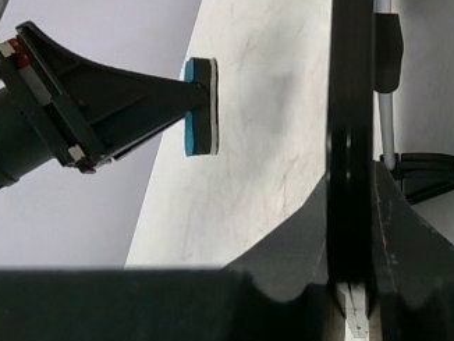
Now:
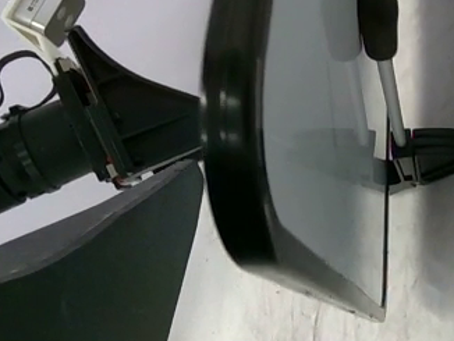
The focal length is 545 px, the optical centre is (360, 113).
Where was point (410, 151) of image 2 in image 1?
[398, 174]
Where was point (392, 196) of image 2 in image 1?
hidden
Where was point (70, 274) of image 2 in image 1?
on the gripper
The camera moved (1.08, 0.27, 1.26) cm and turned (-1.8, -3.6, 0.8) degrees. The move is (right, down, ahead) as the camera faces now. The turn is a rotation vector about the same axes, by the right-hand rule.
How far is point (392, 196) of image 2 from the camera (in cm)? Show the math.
Match in image 1: hidden, so can't triangulate
Depth: about 29.7 cm
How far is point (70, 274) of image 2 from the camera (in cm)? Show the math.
Match in image 1: it moves with the camera, so can't triangulate
Depth: about 8.5 cm
